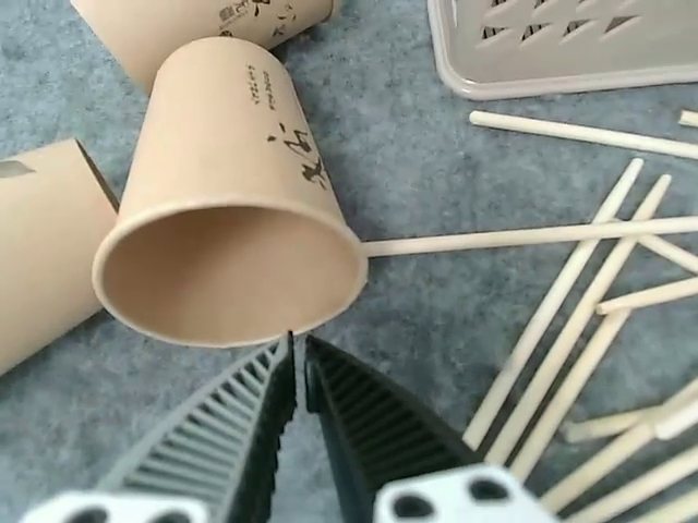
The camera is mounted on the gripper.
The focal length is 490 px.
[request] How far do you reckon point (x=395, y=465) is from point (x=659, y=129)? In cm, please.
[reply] From point (x=395, y=465) to point (x=659, y=129) it is 16.9 cm.
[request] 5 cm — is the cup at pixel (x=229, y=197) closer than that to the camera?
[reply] no
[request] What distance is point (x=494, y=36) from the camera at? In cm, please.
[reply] From the lens, point (x=494, y=36) is about 18.2 cm away.
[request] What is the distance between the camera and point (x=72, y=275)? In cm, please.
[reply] From the viewpoint of this photo, point (x=72, y=275) is 15.6 cm away.
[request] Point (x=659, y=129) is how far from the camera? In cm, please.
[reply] The distance between the camera and point (x=659, y=129) comes out to 18.2 cm.
